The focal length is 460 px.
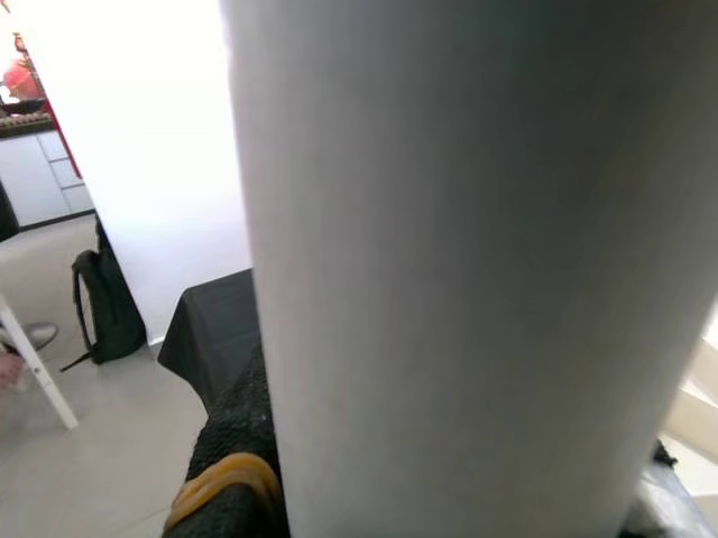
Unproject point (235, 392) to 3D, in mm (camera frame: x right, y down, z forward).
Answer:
(-19, 21, 72)

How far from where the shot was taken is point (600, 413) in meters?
0.056

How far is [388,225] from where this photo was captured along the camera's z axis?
49mm

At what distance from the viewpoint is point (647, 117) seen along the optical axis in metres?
0.043

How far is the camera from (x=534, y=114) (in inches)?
1.69

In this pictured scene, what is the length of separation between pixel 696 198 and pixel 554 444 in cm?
3.3

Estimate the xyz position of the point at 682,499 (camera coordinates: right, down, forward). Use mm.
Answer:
(48, 35, 65)

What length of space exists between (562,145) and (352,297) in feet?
0.089

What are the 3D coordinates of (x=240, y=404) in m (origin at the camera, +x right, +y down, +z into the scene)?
(-0.018, 0.022, 0.070)

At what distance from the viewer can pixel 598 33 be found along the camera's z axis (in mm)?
40

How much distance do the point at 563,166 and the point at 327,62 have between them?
0.026 m

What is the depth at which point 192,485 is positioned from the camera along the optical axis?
0.206 ft

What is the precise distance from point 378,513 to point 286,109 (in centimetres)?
5.6

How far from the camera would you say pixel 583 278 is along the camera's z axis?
4.8cm

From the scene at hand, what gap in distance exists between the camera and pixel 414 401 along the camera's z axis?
0.183 ft

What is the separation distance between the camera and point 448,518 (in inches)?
2.49

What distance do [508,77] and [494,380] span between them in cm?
3.3
